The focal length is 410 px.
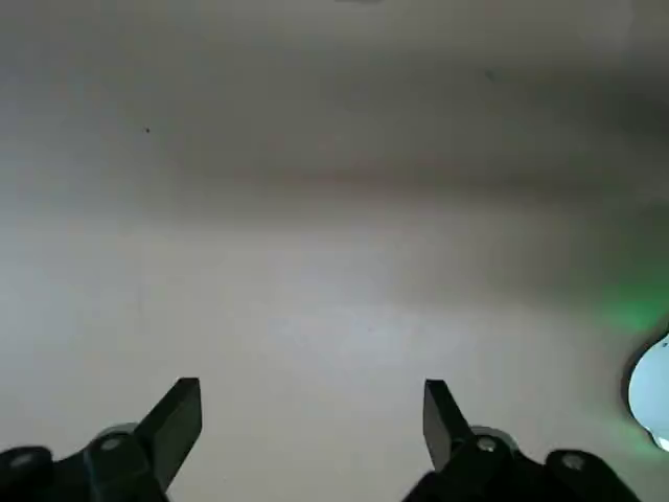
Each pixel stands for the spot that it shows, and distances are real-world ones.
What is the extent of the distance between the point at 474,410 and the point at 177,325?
1.283 feet

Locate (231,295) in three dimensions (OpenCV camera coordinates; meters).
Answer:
(-0.120, 0.044, 0.466)

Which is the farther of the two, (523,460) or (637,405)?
(637,405)

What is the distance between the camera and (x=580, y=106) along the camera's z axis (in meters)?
0.503

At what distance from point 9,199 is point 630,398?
2.613 ft

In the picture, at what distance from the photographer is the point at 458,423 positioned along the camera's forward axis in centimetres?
11.0

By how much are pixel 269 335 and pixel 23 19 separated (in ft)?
1.339

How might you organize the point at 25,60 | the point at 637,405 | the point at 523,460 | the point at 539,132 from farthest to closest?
the point at 637,405
the point at 539,132
the point at 25,60
the point at 523,460

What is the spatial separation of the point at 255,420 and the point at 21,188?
0.362 meters

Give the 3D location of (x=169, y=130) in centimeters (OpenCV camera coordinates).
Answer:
(-17.9, -13.6, 43.4)

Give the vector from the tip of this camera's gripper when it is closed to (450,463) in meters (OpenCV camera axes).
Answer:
(0.034, -0.004, -0.065)

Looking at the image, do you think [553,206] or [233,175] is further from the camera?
[553,206]

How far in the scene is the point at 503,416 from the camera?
1.778 feet

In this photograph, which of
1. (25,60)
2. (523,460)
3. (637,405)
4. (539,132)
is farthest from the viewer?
(637,405)

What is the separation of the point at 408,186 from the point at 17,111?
0.421 metres

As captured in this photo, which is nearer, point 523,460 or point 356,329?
point 523,460

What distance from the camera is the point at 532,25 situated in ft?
1.579

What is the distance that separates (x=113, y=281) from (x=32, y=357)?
120mm

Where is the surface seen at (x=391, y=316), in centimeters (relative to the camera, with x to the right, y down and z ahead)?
(6.8, 7.3, 49.9)

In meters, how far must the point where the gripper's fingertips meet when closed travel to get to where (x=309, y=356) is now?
0.341

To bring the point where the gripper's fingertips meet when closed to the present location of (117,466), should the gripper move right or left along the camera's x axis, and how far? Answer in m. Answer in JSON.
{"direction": "left", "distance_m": 0.040}

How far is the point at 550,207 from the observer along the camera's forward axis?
514 millimetres

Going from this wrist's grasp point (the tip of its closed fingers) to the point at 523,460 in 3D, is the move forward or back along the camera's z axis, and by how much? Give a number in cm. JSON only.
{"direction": "back", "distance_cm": 5.6}

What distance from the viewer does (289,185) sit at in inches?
18.14

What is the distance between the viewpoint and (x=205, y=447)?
0.484 metres

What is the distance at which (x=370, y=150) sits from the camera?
18.50 inches

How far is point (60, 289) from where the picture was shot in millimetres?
437
